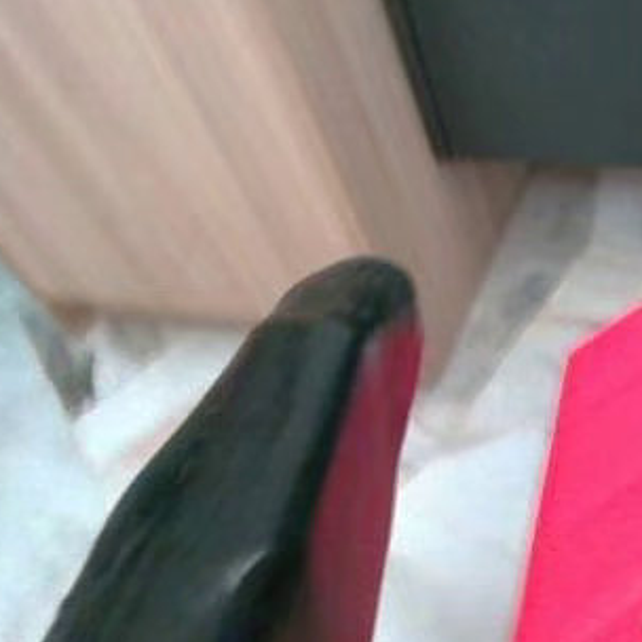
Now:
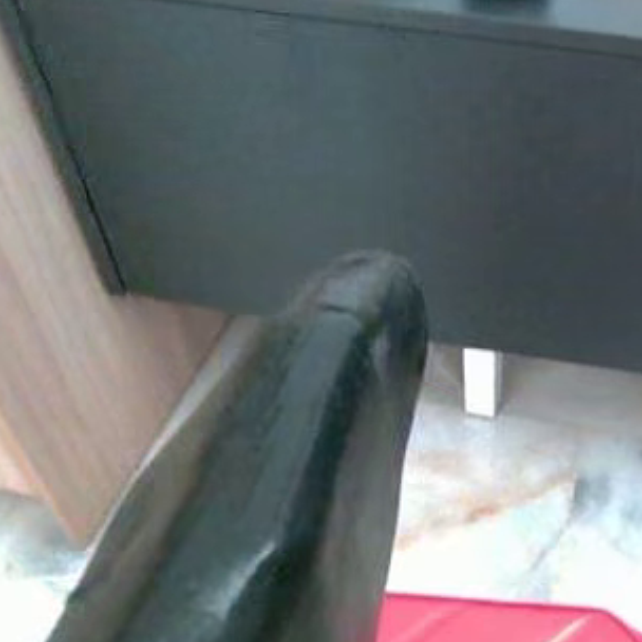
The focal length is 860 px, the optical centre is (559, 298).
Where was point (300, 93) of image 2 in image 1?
out of view
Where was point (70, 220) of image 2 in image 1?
[408, 92]
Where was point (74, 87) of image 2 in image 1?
out of view
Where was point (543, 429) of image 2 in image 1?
out of view
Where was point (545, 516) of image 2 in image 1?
out of view
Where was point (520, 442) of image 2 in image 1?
out of view
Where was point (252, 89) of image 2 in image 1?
out of view
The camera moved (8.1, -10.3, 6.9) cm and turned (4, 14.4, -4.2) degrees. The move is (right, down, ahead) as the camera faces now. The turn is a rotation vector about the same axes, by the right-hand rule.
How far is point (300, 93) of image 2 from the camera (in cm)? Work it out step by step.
In image 1: out of view, so can't triangulate
Estimated depth ~ 65.4 cm
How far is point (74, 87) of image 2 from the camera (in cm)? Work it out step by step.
In image 1: out of view, so can't triangulate
Estimated depth ~ 68.0 cm
